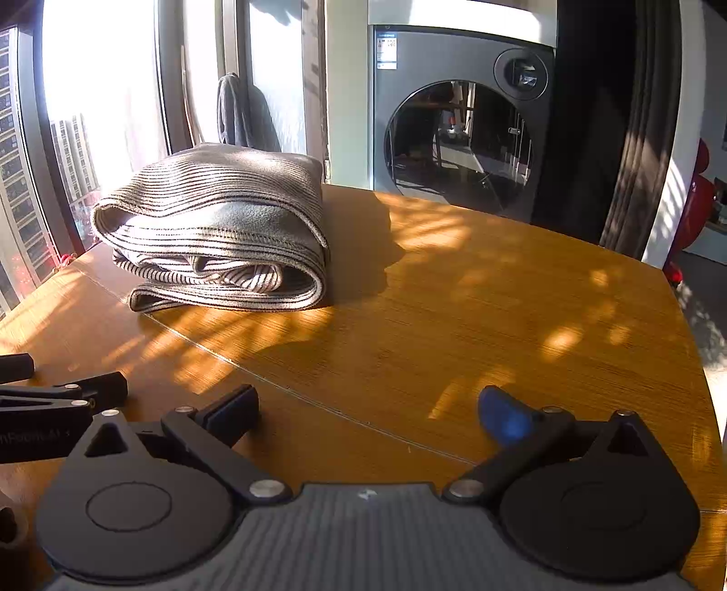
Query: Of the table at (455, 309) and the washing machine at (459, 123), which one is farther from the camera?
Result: washing machine
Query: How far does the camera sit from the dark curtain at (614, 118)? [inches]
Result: 31.6
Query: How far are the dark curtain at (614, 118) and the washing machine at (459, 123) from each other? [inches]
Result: 23.0
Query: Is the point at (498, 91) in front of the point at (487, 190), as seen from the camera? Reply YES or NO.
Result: YES
